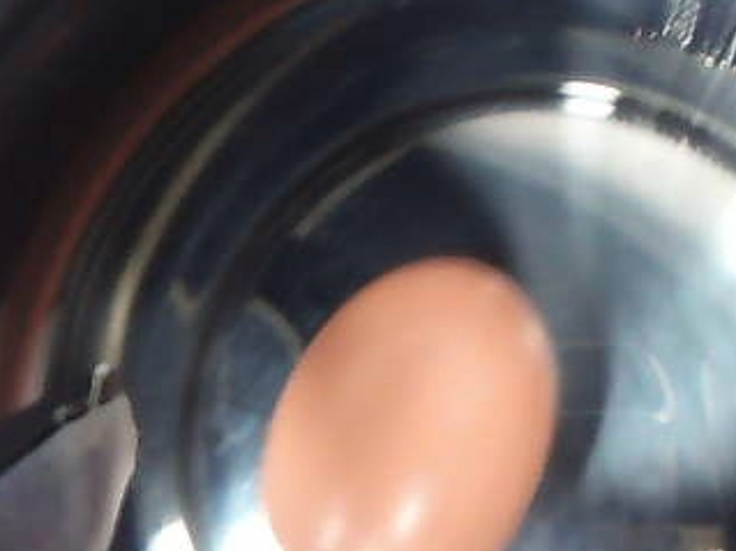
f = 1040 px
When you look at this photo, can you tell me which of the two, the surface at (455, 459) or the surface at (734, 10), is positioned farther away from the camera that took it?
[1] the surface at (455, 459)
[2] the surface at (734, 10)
[2]
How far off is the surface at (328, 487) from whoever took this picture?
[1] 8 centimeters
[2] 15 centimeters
[2]
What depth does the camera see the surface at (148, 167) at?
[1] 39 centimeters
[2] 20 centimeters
[2]
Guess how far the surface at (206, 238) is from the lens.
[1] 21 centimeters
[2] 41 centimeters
[1]
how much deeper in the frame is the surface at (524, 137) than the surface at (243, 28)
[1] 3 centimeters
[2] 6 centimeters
[1]
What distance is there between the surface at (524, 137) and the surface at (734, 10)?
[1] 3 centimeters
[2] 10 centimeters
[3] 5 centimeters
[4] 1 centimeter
[3]
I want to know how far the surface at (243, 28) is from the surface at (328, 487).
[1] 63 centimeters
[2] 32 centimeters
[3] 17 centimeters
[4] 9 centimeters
[4]
